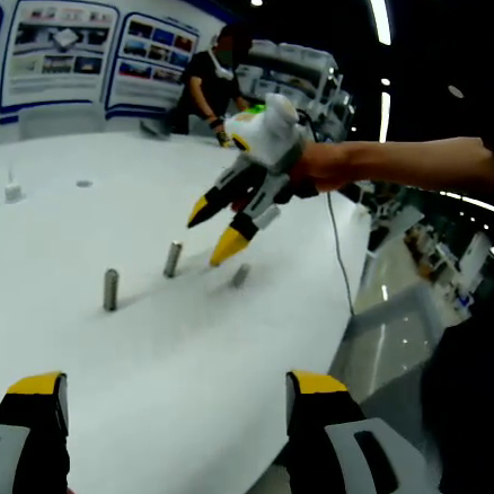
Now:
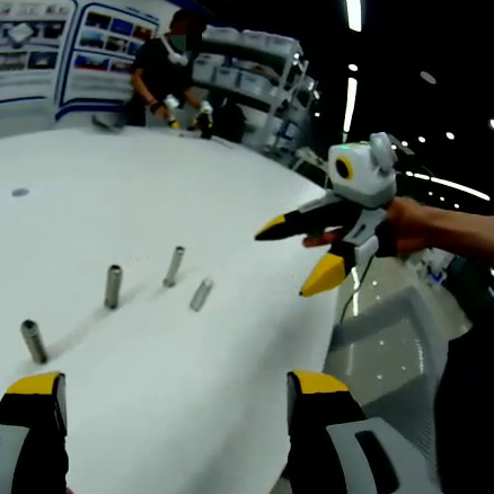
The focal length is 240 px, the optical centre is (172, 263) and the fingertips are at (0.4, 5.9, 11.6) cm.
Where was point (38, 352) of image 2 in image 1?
[111, 299]
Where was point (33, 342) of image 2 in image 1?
[110, 288]
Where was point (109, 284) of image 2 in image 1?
[170, 258]
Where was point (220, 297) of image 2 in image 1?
[254, 279]
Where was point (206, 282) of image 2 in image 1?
[244, 267]
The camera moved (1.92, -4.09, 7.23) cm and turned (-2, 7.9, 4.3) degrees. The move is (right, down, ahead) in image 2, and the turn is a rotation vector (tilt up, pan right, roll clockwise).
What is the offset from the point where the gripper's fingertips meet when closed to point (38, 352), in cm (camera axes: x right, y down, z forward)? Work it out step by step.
Match in image 1: (111, 299)
Lens distortion: too large to triangulate
Estimated depth ≈ 17.7 cm
Right of the camera ≈ -11.8 cm
Down from the camera ≈ 7.8 cm
Offset = (right, down, depth) - fingertips = (-11.8, 7.8, 17.7) - (0.4, 5.9, 11.6) = (-12.2, 1.9, 6.1) cm
Would closing now pinch that exact spot? no
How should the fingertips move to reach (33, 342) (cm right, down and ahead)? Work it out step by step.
Match in image 1: (110, 288)
Lens distortion: too large to triangulate
Estimated depth ≈ 16.4 cm
Right of the camera ≈ -11.4 cm
Down from the camera ≈ 6.4 cm
Offset = (right, down, depth) - fingertips = (-11.4, 6.4, 16.4) - (0.4, 5.9, 11.6) = (-11.8, 0.5, 4.8) cm
Would closing now pinch that exact spot? no
